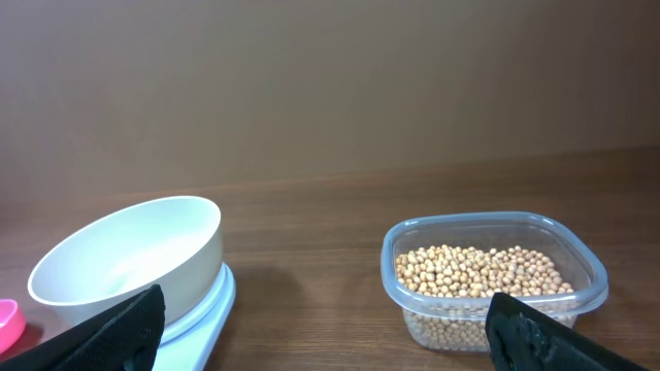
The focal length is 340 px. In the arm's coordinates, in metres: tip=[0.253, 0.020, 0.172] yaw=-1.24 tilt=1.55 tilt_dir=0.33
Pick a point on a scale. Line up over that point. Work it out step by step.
Scale: pixel (189, 339)
Going straight down, the gripper lands: below the image
Offset right in the image ≈ -0.149 m
Offset up in the image ≈ 0.138 m
Image right, in the arm's axes = (cos(yaw), sin(yaw)) = (cos(-1.24), sin(-1.24)) = (0.325, -0.946)
Image up, in the arm's axes = (-sin(yaw), cos(yaw)) = (0.946, 0.325)
Move = offset right × image right + offset up × image up = -0.149 × (0.325, -0.946) + 0.138 × (0.946, 0.325) = (0.082, 0.186) m
Goal = tip + move = (0.253, 0.020) + (0.082, 0.186) = (0.335, 0.206) m
Distance to move = √(0.082² + 0.186²) = 0.203 m
Lined up already (within 0.02 m)? 0.203 ≥ 0.02, so no
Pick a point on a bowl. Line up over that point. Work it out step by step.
Bowl: pixel (150, 245)
Going straight down, the gripper lands: below the image
Offset right in the image ≈ -0.229 m
Offset up in the image ≈ 0.248 m
Image right, in the arm's axes = (cos(yaw), sin(yaw)) = (cos(-1.24), sin(-1.24)) = (0.325, -0.946)
Image up, in the arm's axes = (-sin(yaw), cos(yaw)) = (0.946, 0.325)
Move = offset right × image right + offset up × image up = -0.229 × (0.325, -0.946) + 0.248 × (0.946, 0.325) = (0.160, 0.297) m
Goal = tip + move = (0.253, 0.020) + (0.160, 0.297) = (0.413, 0.317) m
Distance to move = √(0.160² + 0.297²) = 0.337 m
Lined up already (within 0.02 m)? 0.337 ≥ 0.02, so no
